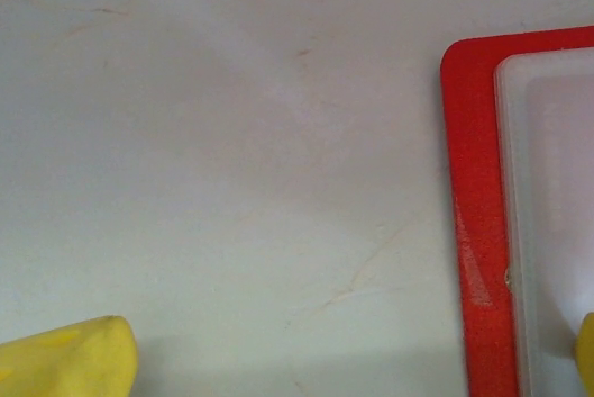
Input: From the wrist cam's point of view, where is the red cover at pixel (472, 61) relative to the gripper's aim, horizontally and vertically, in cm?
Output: Right: 2.7 centimeters; up: 5.1 centimeters
